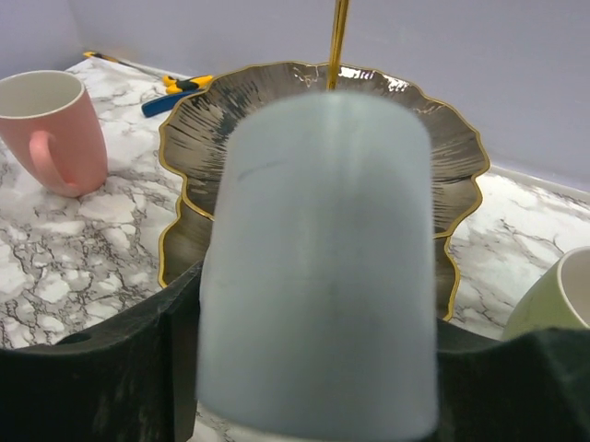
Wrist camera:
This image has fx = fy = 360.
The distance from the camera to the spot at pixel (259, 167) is 9.4 cm.
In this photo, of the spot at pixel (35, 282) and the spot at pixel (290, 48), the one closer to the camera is the spot at pixel (35, 282).
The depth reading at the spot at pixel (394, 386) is 7.2 cm.
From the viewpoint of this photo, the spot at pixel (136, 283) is 31.2 cm away.
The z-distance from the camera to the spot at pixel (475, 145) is 23.0 cm.
